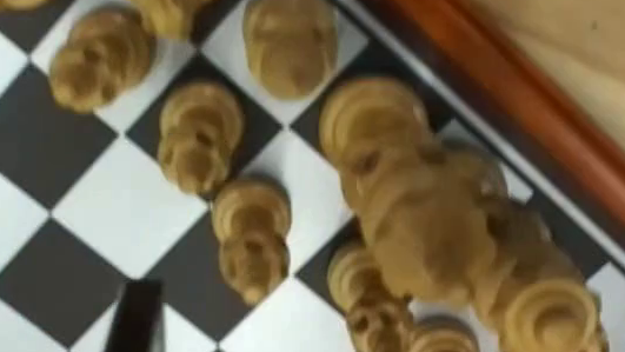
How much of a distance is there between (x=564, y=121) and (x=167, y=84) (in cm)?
13.5

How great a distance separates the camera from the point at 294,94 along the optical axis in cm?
24.1

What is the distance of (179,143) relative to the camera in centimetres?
24.2

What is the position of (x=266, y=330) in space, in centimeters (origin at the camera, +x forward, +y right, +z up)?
(31.6, -1.7, -5.7)

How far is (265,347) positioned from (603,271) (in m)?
0.124

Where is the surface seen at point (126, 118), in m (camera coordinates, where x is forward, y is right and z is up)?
(0.291, -0.063, 0.020)

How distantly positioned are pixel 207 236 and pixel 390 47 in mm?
90

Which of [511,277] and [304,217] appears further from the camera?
[304,217]

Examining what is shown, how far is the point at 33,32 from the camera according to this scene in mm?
281

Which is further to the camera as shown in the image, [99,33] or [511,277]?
[99,33]

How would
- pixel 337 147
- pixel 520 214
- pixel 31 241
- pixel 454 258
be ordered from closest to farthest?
pixel 454 258, pixel 520 214, pixel 337 147, pixel 31 241

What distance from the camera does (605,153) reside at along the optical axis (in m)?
0.309

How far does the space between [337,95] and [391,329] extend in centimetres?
7.8

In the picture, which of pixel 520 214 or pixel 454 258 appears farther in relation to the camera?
pixel 520 214

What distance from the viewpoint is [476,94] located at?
29.6 cm

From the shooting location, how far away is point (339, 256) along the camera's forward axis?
303 millimetres

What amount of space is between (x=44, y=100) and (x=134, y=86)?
0.032 meters

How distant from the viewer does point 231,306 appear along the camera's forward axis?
1.024ft

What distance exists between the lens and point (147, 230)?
30.2 cm

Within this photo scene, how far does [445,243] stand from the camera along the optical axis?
0.192 m

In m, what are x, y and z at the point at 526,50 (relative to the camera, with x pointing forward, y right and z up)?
(0.308, 0.073, 0.043)

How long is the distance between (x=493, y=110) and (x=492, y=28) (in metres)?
0.027

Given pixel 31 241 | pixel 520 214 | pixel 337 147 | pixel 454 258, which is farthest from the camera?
pixel 31 241
